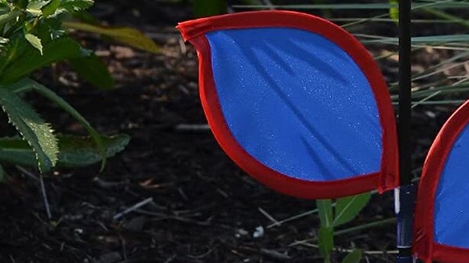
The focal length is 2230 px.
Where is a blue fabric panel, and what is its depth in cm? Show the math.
Location: (295, 103)
Opposite edges: (211, 33), (377, 169)
Size in the image = sqrt((377 - 211)^2 + (169 - 33)^2) = 215 px
Real size: about 10.7 cm
Distance from the camera = focal length * real size / size in the image = 2230 * 10.7 / 215 = 111.0 cm
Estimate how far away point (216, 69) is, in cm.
110.3
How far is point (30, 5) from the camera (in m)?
1.141
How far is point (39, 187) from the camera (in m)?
1.451
